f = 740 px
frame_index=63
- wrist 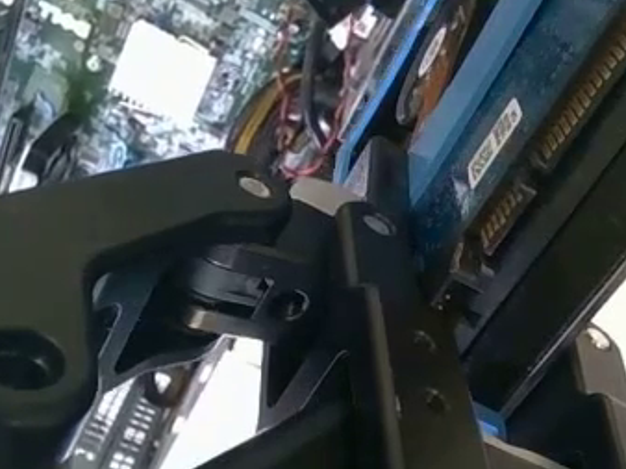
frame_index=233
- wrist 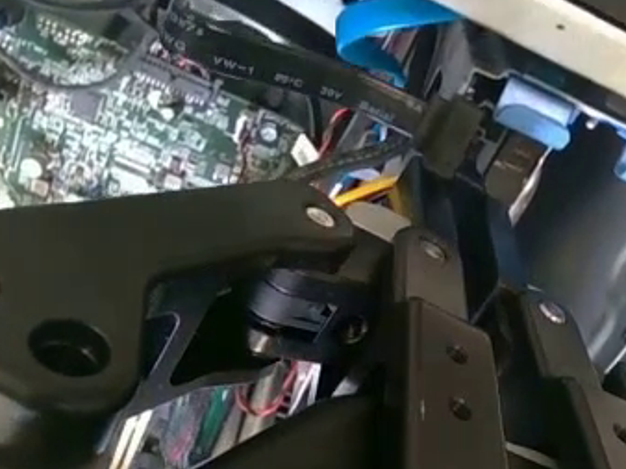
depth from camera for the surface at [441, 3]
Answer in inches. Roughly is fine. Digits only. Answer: 5
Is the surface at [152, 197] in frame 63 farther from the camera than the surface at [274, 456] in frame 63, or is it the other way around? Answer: surface at [152, 197] in frame 63
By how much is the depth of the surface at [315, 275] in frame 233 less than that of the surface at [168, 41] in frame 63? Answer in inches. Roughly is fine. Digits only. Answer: 11
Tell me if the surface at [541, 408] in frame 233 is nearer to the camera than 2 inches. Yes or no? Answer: No
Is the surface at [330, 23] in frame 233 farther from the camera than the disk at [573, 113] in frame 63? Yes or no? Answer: Yes
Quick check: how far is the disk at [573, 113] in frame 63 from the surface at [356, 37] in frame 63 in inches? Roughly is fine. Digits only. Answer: 10
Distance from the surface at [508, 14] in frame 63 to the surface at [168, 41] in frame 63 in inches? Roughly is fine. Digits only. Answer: 12
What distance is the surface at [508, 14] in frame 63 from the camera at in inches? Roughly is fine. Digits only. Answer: 5
